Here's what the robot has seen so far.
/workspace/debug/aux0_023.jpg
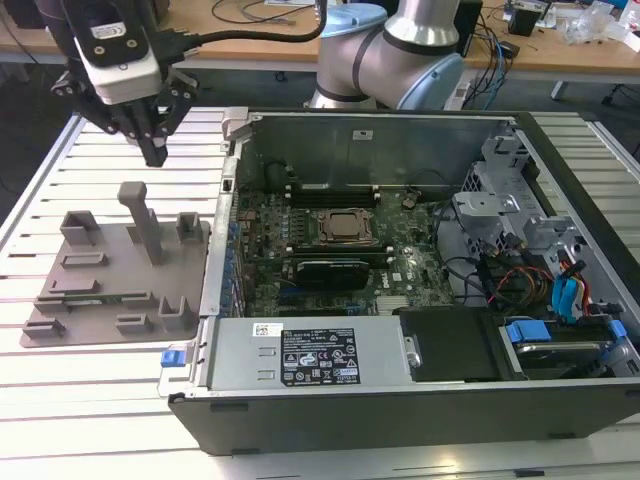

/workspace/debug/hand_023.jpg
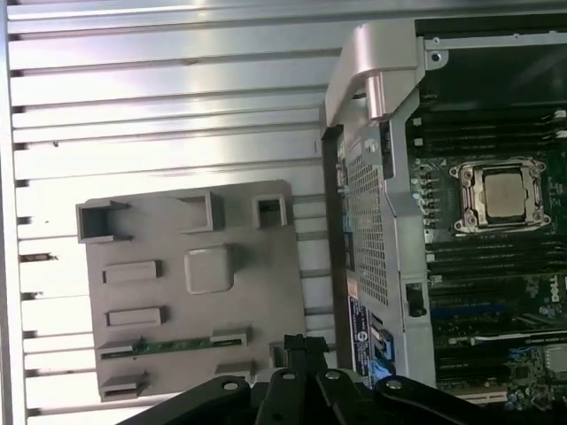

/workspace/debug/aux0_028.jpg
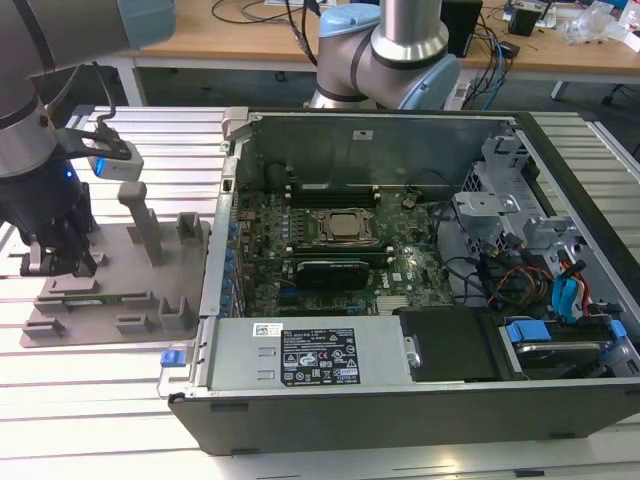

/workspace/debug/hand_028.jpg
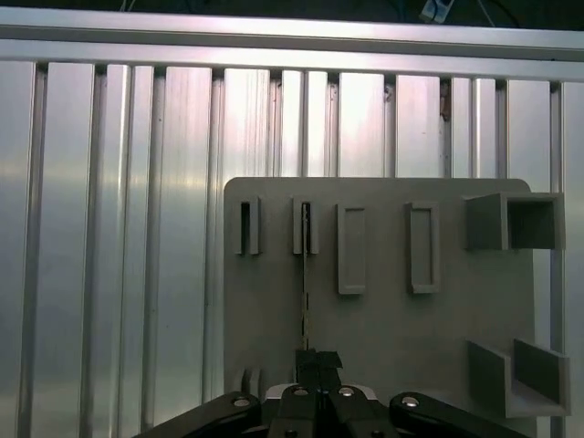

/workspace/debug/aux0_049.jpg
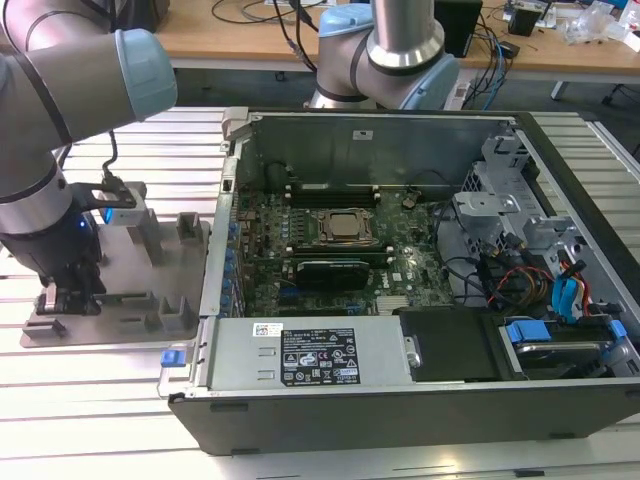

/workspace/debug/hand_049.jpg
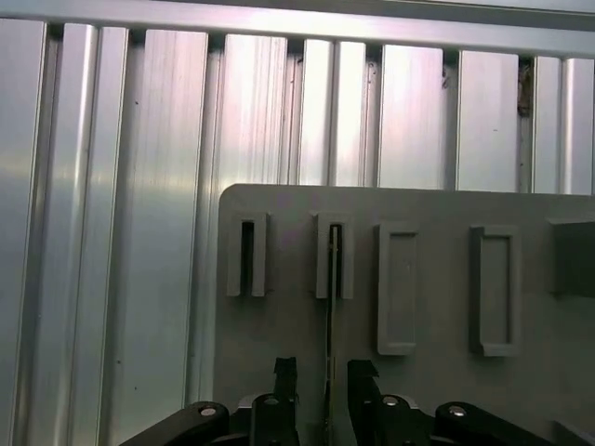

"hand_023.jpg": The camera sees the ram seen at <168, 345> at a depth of 35.5 centimetres.
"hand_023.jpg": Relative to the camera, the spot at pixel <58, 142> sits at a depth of 37.1 centimetres.
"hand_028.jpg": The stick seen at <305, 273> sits 23.3 centimetres from the camera.
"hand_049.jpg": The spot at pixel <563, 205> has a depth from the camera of 17.7 centimetres.
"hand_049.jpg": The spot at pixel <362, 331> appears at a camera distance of 17.0 centimetres.
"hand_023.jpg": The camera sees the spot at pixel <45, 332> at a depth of 36.4 centimetres.
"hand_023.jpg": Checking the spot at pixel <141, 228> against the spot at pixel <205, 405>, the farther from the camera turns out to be the spot at pixel <141, 228>.
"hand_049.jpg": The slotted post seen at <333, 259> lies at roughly 15.5 centimetres from the camera.
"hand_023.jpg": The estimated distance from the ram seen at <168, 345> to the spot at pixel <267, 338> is 10.1 centimetres.
